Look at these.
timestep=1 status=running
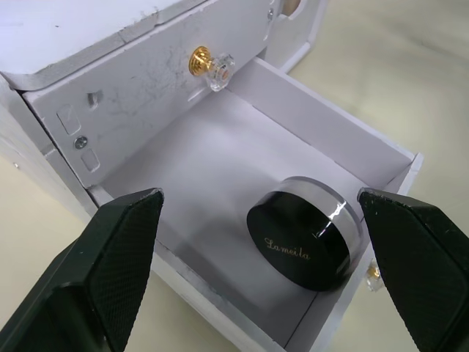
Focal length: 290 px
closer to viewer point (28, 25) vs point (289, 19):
Point (28, 25)
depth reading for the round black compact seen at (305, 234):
0.13 m
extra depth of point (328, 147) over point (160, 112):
0.07 m
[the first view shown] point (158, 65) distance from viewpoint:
0.12 m
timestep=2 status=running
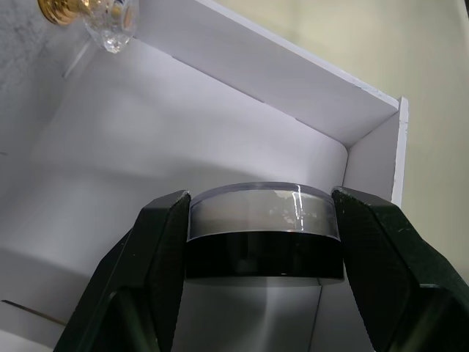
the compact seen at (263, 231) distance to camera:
0.07 m
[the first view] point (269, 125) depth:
0.23 m
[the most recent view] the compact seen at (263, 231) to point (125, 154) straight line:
0.09 m
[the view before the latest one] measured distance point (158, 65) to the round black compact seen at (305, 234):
0.10 m
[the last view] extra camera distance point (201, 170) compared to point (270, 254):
0.07 m
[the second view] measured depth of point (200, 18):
0.13 m
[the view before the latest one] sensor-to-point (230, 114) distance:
0.23 m
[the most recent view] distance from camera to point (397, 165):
0.12 m
